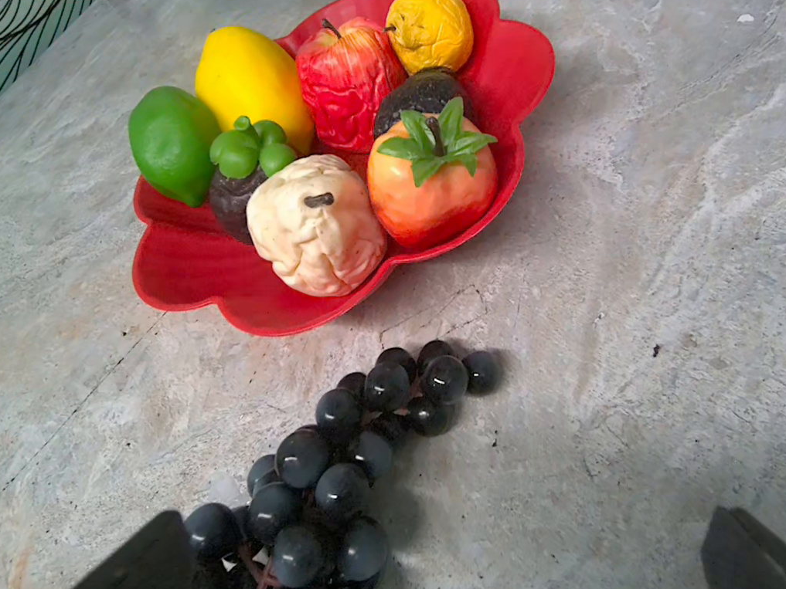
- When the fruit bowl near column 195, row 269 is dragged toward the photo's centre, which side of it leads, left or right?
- right
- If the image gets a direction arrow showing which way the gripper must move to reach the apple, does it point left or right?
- left
